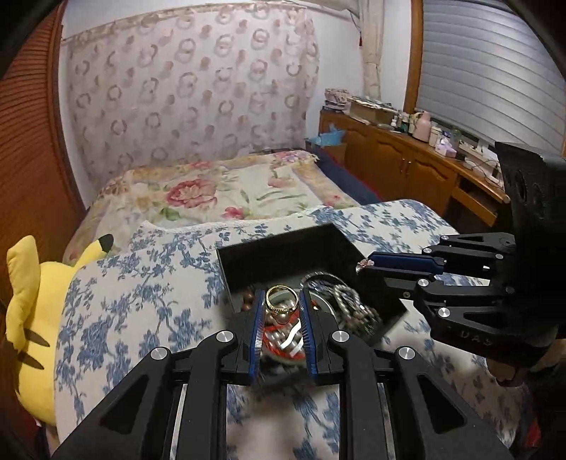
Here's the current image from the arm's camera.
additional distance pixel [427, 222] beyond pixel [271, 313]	7.1in
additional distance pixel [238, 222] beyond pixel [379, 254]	24.2in
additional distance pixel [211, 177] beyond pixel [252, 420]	36.7in
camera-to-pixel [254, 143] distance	75.5in
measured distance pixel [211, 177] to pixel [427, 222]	39.6in
